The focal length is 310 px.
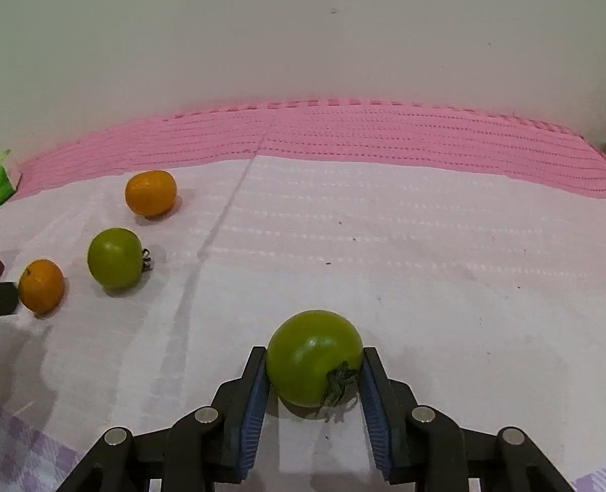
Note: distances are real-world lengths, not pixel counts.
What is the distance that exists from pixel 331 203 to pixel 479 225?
105 millimetres

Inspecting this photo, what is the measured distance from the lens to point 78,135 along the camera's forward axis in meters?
0.393

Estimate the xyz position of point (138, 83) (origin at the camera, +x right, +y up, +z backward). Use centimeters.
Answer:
(-22.8, 23.1, -34.6)

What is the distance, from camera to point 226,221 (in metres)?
0.201

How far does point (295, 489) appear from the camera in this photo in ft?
0.290

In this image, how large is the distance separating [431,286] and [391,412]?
94 mm

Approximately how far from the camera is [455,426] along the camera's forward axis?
64mm

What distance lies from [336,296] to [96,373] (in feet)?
0.437

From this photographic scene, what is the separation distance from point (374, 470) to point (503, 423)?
2.40 inches

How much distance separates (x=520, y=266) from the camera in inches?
6.30

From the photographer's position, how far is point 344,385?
96 mm

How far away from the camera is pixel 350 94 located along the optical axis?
0.352 metres

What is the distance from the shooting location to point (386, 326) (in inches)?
5.44

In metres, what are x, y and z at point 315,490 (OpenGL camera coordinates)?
(0.004, -0.089, -0.088)

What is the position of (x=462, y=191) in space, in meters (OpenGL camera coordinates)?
(0.124, 0.045, -0.218)

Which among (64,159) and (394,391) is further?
(64,159)

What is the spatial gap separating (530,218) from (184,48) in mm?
418

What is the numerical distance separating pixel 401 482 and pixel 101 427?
131 mm

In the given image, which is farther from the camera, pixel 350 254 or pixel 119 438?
pixel 350 254

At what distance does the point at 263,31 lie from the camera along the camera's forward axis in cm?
30.6

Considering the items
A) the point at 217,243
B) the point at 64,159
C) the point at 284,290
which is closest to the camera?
the point at 284,290

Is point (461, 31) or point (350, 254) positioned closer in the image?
point (350, 254)

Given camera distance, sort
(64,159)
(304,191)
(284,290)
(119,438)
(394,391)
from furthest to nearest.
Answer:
1. (64,159)
2. (304,191)
3. (284,290)
4. (394,391)
5. (119,438)
